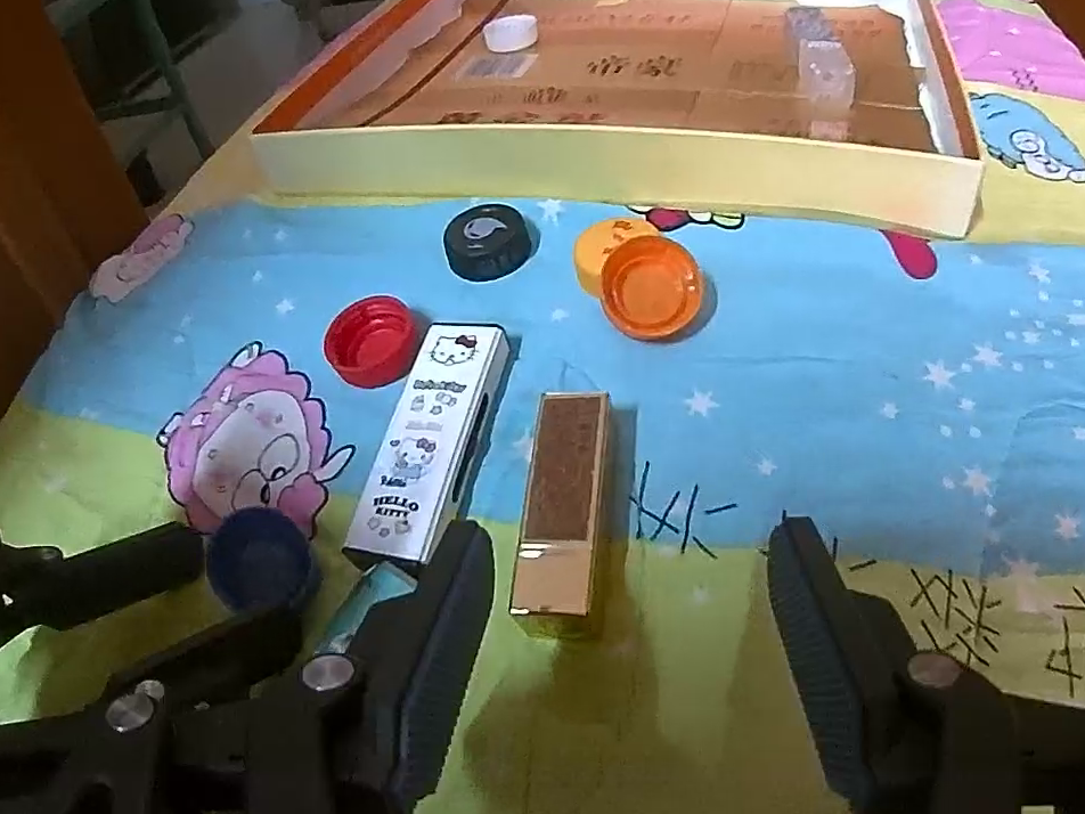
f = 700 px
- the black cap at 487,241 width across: 3 centimetres
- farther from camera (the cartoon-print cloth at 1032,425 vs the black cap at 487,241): the black cap
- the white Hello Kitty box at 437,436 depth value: 18 centimetres
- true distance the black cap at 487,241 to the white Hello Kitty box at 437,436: 8 centimetres
